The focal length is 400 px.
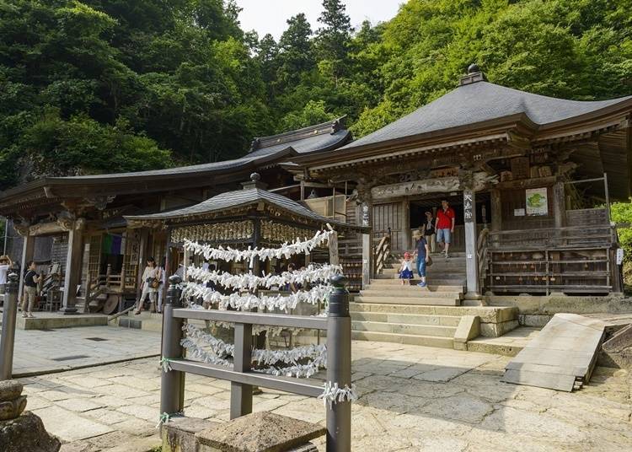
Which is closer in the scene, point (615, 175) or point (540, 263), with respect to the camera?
point (540, 263)

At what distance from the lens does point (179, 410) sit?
3295mm

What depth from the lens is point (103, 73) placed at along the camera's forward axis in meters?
23.7

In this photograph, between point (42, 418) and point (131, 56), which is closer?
point (42, 418)

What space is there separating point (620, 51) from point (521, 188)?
1709 centimetres

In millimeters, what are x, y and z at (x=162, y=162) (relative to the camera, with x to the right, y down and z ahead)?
(-8334, -3448, 21656)

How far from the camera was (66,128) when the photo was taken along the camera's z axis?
19.3m

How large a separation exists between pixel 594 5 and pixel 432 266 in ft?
76.2

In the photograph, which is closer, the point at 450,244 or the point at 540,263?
the point at 540,263

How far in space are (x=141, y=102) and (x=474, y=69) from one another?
19.4m

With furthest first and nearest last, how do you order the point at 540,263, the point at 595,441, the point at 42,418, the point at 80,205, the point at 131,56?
the point at 131,56 → the point at 80,205 → the point at 540,263 → the point at 42,418 → the point at 595,441

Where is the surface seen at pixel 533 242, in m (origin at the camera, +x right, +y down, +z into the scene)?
(5.72, 0.43, 10.49)

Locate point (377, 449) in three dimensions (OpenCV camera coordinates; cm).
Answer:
(48, 171, 307)

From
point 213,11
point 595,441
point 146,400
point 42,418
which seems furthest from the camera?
point 213,11

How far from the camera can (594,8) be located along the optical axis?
24.0 metres

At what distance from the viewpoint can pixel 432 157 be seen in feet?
34.3

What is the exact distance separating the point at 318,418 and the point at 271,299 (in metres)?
1.21

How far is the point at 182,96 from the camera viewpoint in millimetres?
24078

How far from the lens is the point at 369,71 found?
3269cm

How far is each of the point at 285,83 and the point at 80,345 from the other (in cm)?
3221

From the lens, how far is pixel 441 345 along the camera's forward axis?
7.59 metres

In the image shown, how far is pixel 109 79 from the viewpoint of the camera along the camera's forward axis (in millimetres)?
23672

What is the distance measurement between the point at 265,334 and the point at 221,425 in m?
2.39
